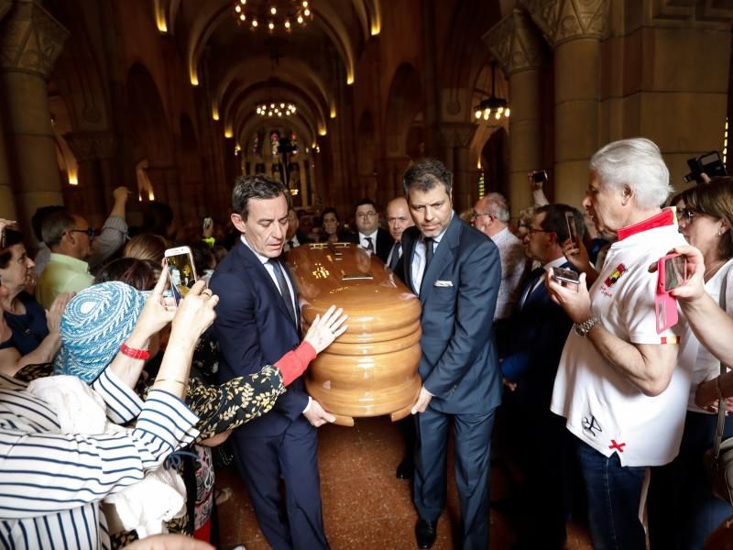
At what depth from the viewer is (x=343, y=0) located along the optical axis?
17730 mm

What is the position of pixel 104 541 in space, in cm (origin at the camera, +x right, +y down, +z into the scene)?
(-66, 67, 108)

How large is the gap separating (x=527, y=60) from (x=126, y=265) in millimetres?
5415

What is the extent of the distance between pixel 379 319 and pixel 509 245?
2.18m

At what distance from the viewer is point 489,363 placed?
2.13 meters

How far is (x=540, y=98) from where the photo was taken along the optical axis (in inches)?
219

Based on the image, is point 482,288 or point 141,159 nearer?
point 482,288

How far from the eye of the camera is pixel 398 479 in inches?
119

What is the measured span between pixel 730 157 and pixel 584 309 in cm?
1412

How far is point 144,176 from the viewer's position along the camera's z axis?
62.8 feet

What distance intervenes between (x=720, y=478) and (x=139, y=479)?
183 cm

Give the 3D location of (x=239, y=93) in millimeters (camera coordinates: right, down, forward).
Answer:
(-7695, -11010, 26860)

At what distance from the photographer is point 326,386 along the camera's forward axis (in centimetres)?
172

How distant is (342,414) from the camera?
5.48 feet

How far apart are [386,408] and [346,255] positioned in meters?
1.04

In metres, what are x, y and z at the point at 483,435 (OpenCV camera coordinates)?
(0.57, 0.79, 2.10)

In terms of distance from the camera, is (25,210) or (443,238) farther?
(25,210)

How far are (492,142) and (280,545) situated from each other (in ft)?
70.6

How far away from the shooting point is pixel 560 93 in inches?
188

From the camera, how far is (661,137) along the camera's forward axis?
14.6ft

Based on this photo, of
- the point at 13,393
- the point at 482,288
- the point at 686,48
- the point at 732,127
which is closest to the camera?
the point at 13,393

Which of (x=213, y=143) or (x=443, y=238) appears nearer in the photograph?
(x=443, y=238)

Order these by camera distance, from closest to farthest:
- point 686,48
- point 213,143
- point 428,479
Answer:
point 428,479 → point 686,48 → point 213,143
